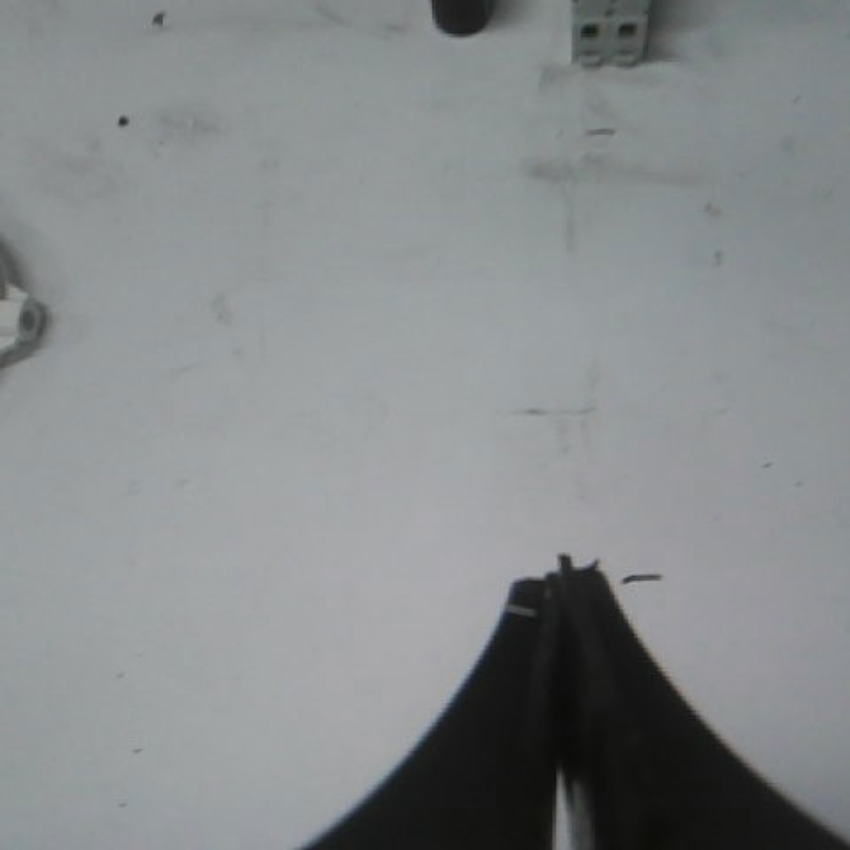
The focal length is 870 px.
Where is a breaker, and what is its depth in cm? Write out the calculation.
Location: (597, 34)
Edges: (572, 33), (647, 33)
Size in the image = 647 - 572 = 75 px
Physical size: about 3.5 cm
Distance from the camera = focal length * physical size / size in the image = 870 * 3.5 / 75 = 40.6 cm
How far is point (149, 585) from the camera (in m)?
0.341
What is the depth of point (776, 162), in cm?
41.3
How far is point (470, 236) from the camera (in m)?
0.402
